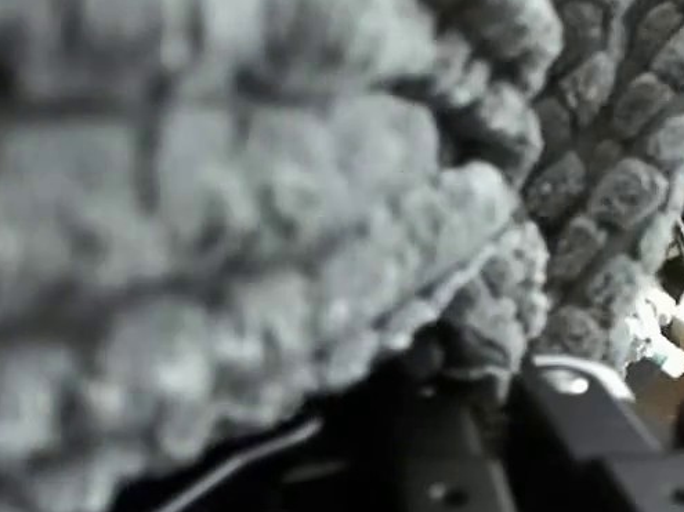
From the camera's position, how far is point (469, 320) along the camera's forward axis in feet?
0.400

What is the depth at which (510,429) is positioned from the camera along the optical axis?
12.9 centimetres

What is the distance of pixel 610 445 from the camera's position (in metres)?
0.115

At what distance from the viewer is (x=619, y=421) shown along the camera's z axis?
124 millimetres

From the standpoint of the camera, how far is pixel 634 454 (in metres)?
0.110

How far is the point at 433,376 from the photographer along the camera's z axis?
0.129 meters
